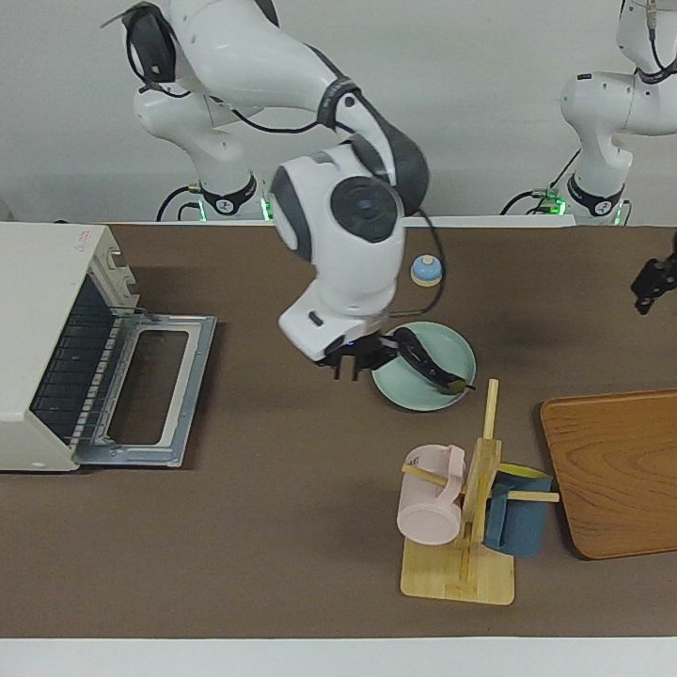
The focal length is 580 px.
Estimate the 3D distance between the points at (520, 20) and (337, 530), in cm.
134.2
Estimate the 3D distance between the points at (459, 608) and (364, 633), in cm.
13.5
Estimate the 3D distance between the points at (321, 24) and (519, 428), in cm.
117.0
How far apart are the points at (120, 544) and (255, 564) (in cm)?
20.3
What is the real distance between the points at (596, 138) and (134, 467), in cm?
104.8
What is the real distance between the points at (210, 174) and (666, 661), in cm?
117.2
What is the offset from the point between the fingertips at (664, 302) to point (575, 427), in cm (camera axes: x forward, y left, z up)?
12.3, 9.3, -20.1
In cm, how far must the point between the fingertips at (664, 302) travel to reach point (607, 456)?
26.7
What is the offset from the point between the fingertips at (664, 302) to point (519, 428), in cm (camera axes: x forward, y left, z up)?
13.2, 18.6, -20.4
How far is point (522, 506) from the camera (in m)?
0.69
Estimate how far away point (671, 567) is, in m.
0.84
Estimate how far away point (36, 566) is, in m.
0.83
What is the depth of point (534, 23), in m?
1.51
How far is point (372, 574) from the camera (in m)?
0.83
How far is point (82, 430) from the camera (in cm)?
91.5
